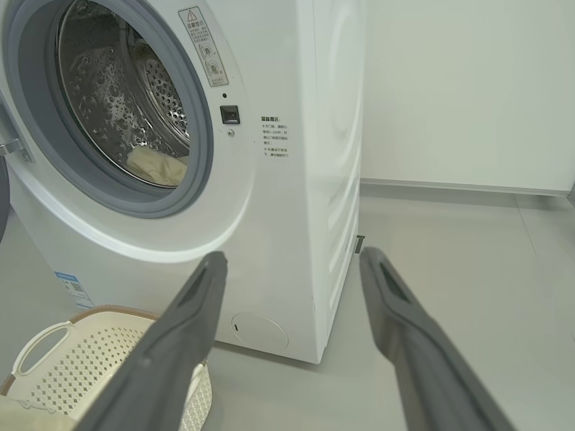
How far off is the spot at pixel (554, 388) from whoever took this picture?
A. 539 millimeters
B. 284 millimeters
A. 539 millimeters
So how far away from us is the spot at pixel (99, 245) in this picture?
A. 1051 millimeters
B. 598 millimeters
B. 598 millimeters
Tell me how far it is between the spot at pixel (43, 204) and the spot at pixel (80, 110).
A. 174 millimeters
B. 373 millimeters
A. 174 millimeters
